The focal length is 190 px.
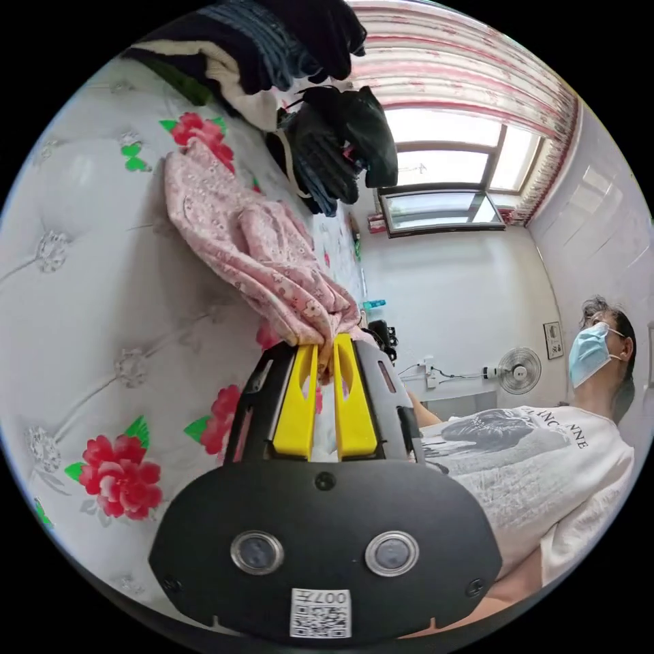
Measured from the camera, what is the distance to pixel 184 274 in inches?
5.82

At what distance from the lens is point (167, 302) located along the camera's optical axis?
0.13 metres

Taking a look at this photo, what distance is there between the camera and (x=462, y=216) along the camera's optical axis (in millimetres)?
1784

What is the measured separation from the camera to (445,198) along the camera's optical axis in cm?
157.3

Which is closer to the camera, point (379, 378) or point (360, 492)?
point (360, 492)

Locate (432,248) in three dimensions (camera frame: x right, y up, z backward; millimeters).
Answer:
(1070, 889, -1736)

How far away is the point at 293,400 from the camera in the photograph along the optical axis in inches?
3.04

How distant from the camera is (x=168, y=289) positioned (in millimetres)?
132

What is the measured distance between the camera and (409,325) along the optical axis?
1.79 metres

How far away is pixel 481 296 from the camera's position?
1585mm

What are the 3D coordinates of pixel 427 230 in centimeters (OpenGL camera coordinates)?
(92.8, 97.7, -154.3)

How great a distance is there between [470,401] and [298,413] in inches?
82.05

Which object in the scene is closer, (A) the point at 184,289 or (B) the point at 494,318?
(A) the point at 184,289

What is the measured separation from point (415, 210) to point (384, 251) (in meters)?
0.66

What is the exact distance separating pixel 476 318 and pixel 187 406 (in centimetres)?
215.5

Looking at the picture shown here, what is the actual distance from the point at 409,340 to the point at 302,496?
1901mm

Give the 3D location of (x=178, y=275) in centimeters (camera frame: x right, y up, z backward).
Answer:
(-13.9, 5.4, -14.1)

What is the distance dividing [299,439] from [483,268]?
2342 mm

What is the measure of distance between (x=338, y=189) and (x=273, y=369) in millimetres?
616

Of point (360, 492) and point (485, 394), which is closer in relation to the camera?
point (360, 492)

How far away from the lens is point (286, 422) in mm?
69

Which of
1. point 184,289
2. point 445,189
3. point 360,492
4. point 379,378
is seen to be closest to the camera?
point 360,492

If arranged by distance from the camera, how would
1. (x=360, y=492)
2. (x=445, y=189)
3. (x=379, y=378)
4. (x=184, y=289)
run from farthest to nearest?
(x=445, y=189)
(x=184, y=289)
(x=379, y=378)
(x=360, y=492)
